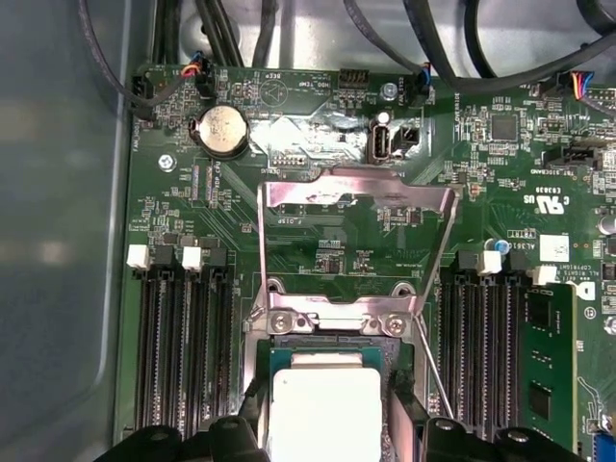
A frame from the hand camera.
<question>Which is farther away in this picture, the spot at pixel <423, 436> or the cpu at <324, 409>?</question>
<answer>The cpu at <324, 409>.</answer>
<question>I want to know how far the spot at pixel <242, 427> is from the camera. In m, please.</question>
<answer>0.099 metres.</answer>
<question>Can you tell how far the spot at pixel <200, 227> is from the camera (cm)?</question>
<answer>16.2 centimetres.</answer>
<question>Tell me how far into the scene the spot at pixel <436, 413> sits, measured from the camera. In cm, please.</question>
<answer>15.8 centimetres.</answer>
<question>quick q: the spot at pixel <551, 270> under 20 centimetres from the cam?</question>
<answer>Yes.</answer>
